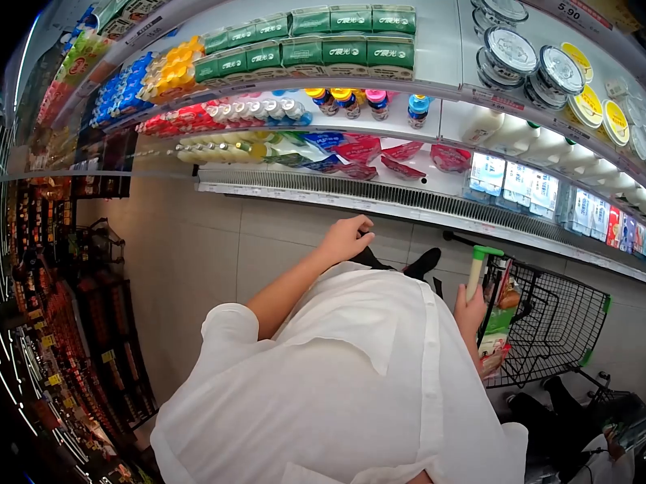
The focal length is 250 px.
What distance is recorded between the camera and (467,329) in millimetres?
496

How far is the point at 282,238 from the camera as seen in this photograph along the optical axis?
5.593 feet

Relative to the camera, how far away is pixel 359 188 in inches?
42.91

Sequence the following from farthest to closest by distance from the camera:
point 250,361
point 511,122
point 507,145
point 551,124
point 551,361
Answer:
point 551,361
point 507,145
point 511,122
point 551,124
point 250,361

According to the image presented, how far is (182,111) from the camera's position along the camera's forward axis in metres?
0.723

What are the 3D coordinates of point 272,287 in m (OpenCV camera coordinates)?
(-0.102, 0.090, 0.485)

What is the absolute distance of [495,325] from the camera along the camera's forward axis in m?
0.717

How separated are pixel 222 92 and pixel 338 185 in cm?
75.1

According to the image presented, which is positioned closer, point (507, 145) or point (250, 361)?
point (250, 361)

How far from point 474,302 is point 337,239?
1.224 feet

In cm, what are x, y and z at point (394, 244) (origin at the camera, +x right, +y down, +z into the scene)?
(46.5, 1.6, 157.3)

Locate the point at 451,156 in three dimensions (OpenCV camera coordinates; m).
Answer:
(0.484, -0.336, 0.824)

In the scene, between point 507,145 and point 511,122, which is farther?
point 507,145

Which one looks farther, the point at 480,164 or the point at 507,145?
the point at 480,164

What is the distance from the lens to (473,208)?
3.183ft

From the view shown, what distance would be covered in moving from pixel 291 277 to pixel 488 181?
29.73 inches

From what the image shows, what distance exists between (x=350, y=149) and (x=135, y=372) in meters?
4.748

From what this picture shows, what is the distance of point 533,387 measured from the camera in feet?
3.989

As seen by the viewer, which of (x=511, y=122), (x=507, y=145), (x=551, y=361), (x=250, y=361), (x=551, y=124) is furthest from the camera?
(x=551, y=361)

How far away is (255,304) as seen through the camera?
47.9 cm

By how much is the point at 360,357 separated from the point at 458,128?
0.715 metres

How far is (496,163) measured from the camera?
70.7 cm

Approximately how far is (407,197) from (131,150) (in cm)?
304.9
